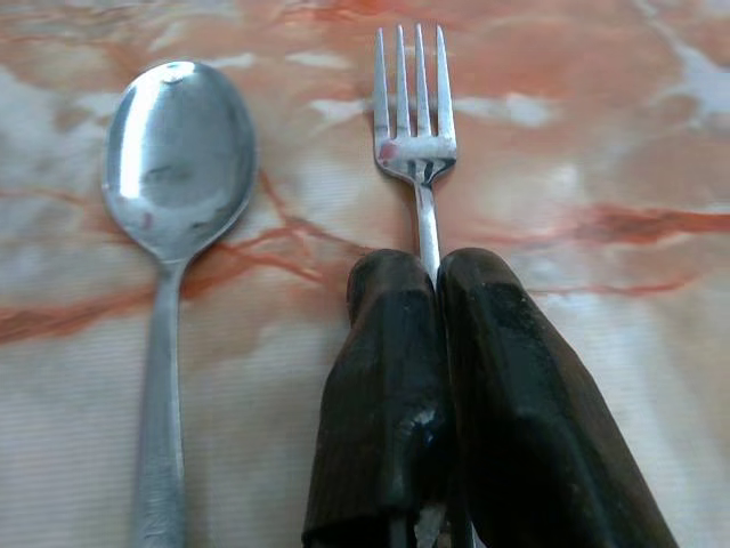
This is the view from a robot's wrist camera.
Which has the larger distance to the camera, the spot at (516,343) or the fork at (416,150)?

The fork at (416,150) sits farther back.

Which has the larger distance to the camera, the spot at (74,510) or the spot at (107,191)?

The spot at (107,191) sits farther back.

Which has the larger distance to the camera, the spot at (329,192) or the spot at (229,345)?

The spot at (329,192) sits farther back.

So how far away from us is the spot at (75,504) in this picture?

That's 84 mm.

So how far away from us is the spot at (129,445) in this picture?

Approximately 89 mm.

